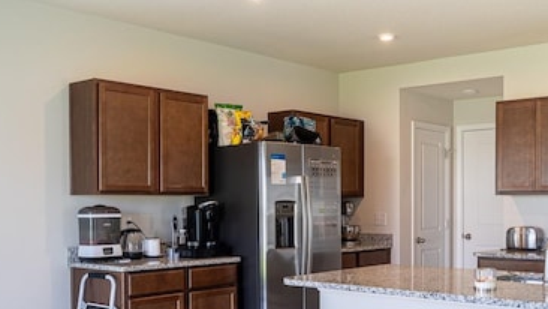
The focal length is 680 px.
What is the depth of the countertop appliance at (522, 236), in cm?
554.7
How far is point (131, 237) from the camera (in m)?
4.76
